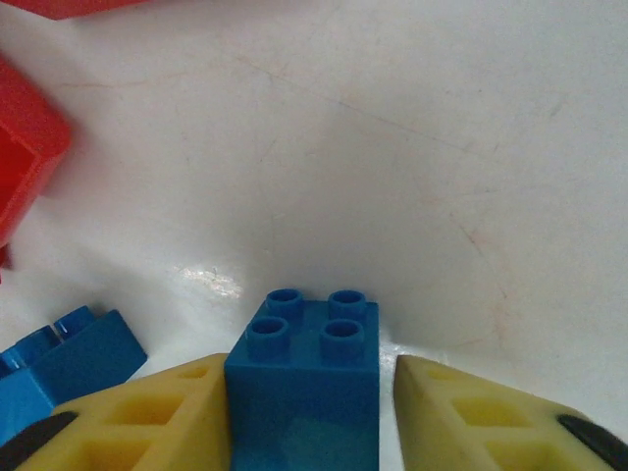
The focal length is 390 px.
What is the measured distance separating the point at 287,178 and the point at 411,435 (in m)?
0.064

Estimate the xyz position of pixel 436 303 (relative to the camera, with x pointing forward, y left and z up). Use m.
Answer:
(0.100, -0.032, -0.018)

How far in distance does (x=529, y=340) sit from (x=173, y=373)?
8.7 centimetres

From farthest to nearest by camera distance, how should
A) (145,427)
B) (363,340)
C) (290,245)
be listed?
(290,245)
(363,340)
(145,427)

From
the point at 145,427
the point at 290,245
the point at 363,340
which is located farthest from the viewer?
the point at 290,245

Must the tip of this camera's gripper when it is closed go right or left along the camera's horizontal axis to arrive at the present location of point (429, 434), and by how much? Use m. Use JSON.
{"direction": "right", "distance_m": 0.019}

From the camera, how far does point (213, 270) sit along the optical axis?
10.8 centimetres

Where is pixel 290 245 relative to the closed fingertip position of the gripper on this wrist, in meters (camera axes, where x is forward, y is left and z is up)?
(0.008, 0.007, 0.031)

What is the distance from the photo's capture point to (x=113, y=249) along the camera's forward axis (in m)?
0.111

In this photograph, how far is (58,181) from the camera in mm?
108

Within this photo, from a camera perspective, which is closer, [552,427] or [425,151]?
[552,427]

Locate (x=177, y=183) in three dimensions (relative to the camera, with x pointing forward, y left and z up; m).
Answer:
(0.103, 0.036, 0.014)

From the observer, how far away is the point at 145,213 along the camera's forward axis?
10.7cm

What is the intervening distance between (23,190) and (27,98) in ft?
0.081

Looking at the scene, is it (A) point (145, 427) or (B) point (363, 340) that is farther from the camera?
(B) point (363, 340)

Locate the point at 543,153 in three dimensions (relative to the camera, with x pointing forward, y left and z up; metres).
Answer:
(0.087, -0.052, 0.019)

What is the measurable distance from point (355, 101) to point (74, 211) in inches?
3.34

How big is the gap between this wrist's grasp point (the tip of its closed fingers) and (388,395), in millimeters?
28

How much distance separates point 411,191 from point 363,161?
1.4 cm

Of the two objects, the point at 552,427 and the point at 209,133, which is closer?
the point at 552,427

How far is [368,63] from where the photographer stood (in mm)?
88

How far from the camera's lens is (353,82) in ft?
0.294

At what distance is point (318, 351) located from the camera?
0.266 feet

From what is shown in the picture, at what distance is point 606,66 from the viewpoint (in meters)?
0.081

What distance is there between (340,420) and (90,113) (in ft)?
0.322

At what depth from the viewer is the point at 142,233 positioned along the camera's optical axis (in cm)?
10.8

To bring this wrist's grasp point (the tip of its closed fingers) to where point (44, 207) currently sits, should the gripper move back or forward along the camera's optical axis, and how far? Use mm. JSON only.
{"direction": "forward", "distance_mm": 18}
